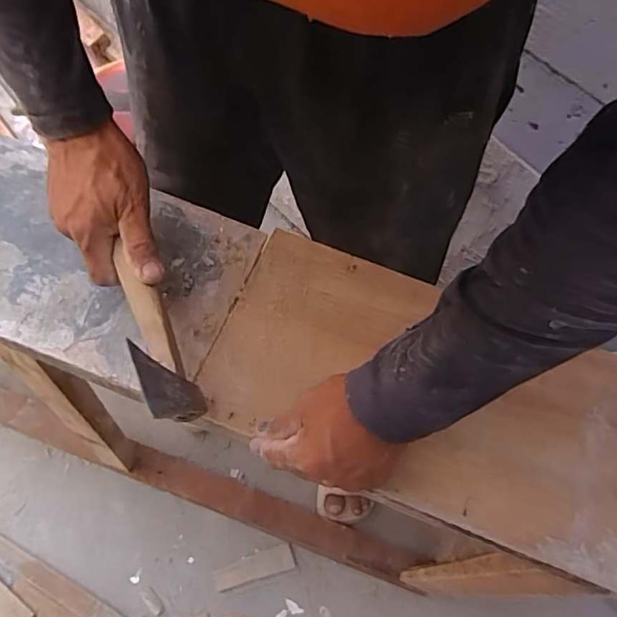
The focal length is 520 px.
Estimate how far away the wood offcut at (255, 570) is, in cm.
99.3
